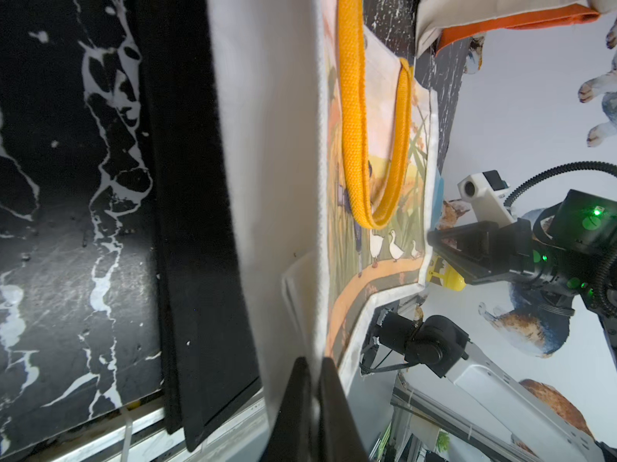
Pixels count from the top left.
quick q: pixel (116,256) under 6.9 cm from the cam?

nope

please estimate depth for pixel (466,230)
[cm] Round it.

33

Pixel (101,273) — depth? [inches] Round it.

6

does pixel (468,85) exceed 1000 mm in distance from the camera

nope

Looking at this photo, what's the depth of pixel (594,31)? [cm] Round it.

56

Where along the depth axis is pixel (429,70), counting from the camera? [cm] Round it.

46

